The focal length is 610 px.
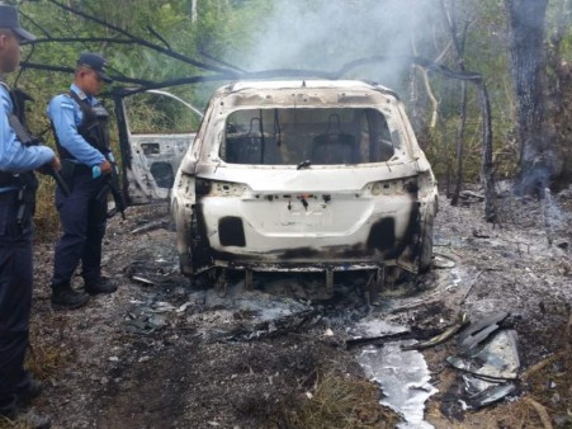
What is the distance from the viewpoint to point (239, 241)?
14.1 ft

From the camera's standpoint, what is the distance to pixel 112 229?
6913 mm

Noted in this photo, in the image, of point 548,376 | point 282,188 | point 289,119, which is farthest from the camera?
point 289,119

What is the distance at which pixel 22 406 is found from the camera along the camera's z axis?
3.34 m

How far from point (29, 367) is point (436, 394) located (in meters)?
2.40

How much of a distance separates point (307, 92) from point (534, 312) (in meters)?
2.23

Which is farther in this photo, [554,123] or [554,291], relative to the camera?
[554,123]

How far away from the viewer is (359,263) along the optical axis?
14.3 feet

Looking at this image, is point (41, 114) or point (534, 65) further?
point (41, 114)

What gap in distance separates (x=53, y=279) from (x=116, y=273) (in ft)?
2.80

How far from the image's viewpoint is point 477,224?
22.0 feet

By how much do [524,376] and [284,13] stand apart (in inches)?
419

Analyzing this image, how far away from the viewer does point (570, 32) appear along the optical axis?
10.2 m

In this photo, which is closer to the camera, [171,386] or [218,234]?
[171,386]

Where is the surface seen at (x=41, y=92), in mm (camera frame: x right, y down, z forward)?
(-3888, -1945, 9499)

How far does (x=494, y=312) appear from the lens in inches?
167

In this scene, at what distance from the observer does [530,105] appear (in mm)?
7225

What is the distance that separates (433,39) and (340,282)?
8067 mm

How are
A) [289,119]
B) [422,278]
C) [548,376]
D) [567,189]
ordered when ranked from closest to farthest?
[548,376] → [422,278] → [289,119] → [567,189]

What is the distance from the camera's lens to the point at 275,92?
14.9ft

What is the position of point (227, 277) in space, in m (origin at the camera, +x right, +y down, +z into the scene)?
(-0.46, 0.49, 4.78)

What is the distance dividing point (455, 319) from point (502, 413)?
3.35 ft

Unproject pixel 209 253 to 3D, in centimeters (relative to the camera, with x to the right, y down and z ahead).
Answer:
(-55, 28, 438)
